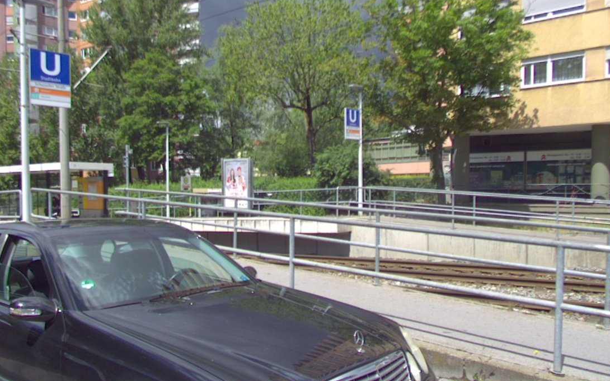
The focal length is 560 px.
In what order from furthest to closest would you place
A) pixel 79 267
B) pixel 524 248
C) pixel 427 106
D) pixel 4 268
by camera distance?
pixel 427 106 > pixel 524 248 > pixel 79 267 > pixel 4 268

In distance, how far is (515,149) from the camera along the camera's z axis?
29329 mm

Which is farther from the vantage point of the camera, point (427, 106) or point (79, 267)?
point (427, 106)

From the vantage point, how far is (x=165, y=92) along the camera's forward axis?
52.1 metres

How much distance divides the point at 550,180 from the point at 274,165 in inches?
928

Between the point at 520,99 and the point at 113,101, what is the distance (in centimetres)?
4741

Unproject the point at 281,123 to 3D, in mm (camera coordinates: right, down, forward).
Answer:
(-2139, -5533, 47869)

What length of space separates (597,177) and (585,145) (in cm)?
328

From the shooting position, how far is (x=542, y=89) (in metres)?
25.3

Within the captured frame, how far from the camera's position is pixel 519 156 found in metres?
29.3

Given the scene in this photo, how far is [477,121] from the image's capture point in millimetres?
27168

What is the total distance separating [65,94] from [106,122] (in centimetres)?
4909

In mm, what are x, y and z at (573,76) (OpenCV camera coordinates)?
(11308, -4694, 25130)

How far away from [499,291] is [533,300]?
0.90m

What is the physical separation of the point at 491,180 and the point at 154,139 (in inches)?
1150

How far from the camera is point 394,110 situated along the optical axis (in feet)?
80.2

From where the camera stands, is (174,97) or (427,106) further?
(174,97)

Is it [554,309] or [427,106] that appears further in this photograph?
[427,106]

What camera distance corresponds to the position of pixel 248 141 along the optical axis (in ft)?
200

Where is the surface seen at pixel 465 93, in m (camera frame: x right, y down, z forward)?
(6.69, -3.96, 24.40)

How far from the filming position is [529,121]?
2568 cm

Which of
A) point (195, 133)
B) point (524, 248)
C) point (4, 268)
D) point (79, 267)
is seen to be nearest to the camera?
point (4, 268)

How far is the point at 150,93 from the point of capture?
47.7 metres
